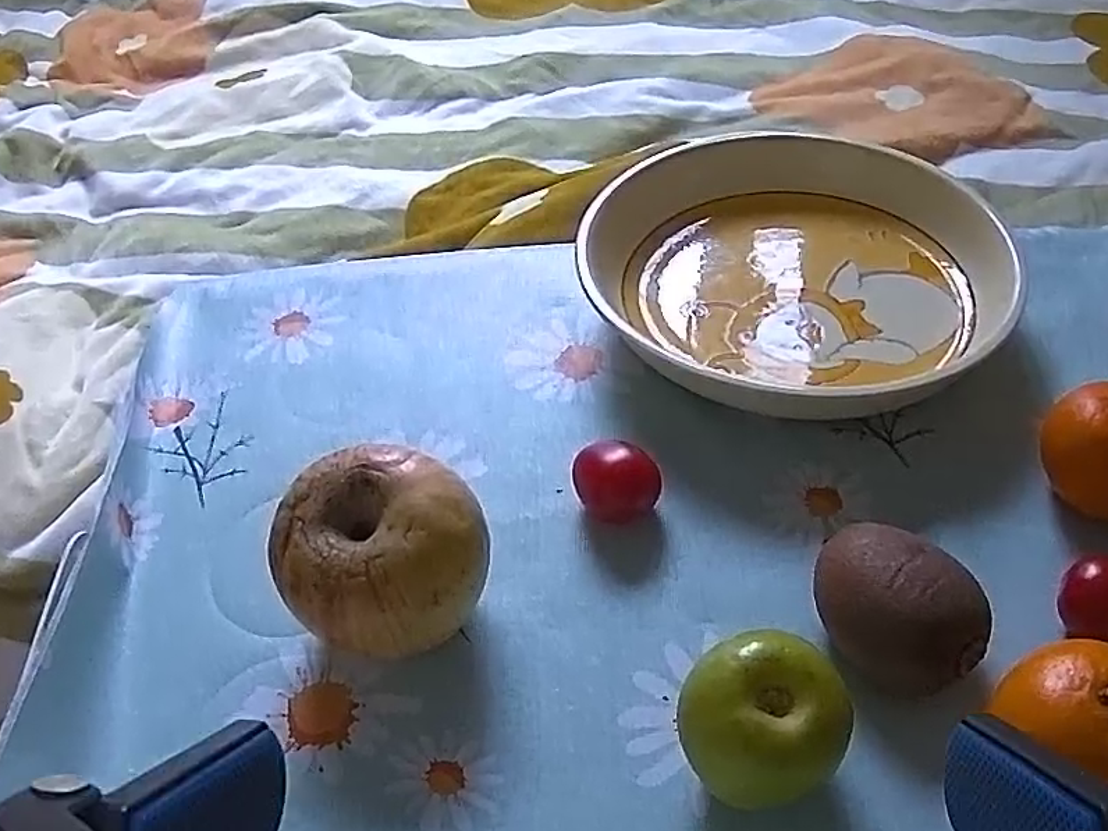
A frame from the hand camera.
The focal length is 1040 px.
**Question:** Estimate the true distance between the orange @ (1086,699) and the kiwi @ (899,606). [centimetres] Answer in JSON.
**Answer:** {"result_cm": 6.8}

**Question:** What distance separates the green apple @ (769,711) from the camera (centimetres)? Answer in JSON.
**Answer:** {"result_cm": 28.8}

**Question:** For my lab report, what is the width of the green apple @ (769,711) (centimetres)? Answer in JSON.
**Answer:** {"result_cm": 4.9}

